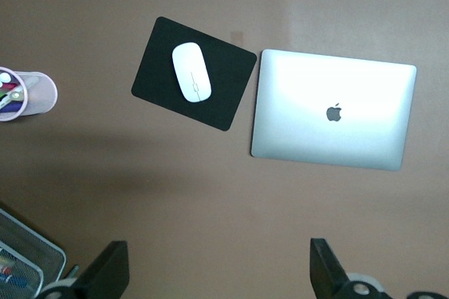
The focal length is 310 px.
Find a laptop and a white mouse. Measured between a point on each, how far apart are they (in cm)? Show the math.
Laptop: at (328, 110), depth ≈ 60.2 cm
White mouse: at (187, 54), depth ≈ 57.7 cm
Offset in the image plane ≈ 29.1 cm
Depth offset = 60.2 - 57.7 = 2.5 cm
Straight-line distance = √(offset in the image plane² + depth offset²) = √(29.1² + 2.5²) = 29.2 cm
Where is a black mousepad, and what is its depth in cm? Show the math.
Location: (230, 64)
Edge pixels: (143, 54), (243, 93)
Size in the image = √((243 - 143)² + (93 - 54)²) = 107 px
True size ≈ 20.7 cm
Distance from the camera = focal length · true size / size in the image = 310 · 20.7 / 107 = 60.0 cm
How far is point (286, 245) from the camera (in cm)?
64.2
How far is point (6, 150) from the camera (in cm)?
61.9
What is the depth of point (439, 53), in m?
0.596
